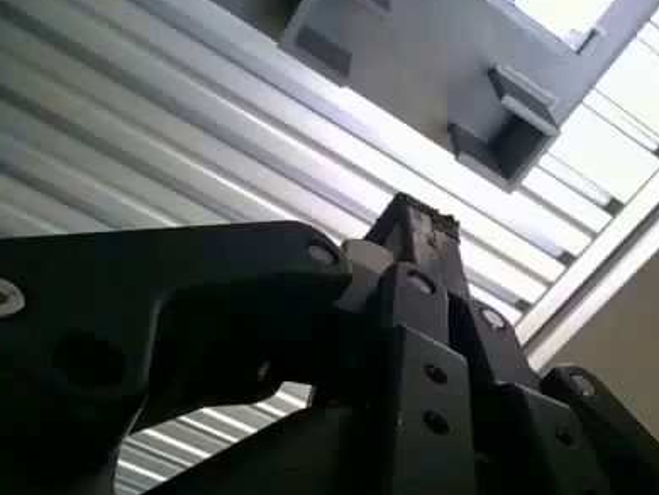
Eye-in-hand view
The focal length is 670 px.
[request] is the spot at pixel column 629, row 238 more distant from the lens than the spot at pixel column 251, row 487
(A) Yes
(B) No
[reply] (A) Yes
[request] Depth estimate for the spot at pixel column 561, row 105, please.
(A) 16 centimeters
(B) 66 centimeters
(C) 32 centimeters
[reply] (C) 32 centimeters
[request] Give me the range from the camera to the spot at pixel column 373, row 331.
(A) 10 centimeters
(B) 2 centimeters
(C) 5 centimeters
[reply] (A) 10 centimeters
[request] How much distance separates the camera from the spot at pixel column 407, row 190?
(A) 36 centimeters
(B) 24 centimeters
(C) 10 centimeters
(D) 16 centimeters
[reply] (A) 36 centimeters
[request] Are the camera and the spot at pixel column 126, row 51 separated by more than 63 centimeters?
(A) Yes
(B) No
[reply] (B) No
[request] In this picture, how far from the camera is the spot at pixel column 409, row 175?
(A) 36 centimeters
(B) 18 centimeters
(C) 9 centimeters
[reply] (A) 36 centimeters
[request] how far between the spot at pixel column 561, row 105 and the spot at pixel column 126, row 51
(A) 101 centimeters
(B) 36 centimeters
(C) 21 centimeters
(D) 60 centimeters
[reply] (C) 21 centimeters
